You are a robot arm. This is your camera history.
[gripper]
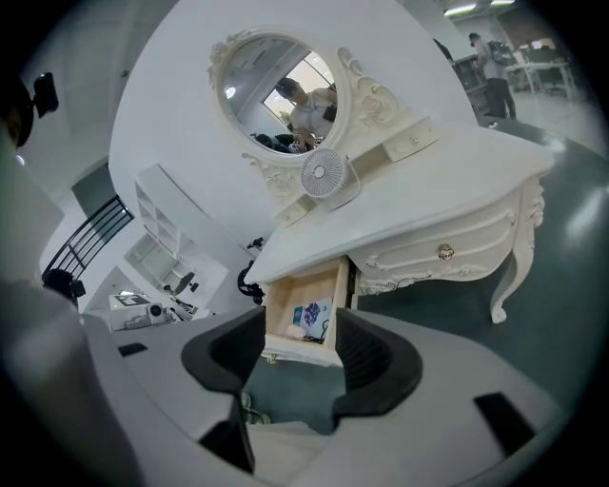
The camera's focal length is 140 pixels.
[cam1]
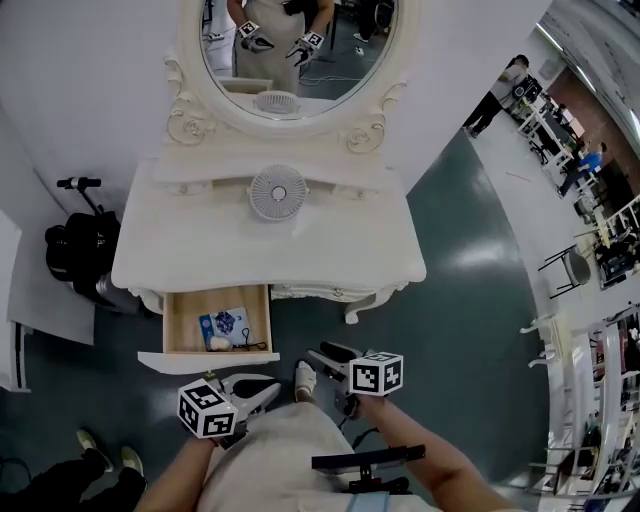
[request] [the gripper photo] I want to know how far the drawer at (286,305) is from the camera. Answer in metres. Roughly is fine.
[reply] 0.52
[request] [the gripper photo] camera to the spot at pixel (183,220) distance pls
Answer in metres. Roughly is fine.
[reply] 0.96
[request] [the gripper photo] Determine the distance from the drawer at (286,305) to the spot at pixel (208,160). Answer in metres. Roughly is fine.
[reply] 0.95
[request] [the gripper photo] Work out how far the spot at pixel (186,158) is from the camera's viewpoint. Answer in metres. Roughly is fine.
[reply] 0.76
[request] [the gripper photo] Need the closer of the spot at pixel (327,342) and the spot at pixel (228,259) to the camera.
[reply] spot at pixel (327,342)
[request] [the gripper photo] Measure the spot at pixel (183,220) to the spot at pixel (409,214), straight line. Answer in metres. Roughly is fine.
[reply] 1.38
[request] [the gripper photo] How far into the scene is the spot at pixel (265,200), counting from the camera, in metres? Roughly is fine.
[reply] 0.82
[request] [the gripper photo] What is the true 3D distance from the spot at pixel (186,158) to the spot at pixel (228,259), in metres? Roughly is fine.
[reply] 0.85
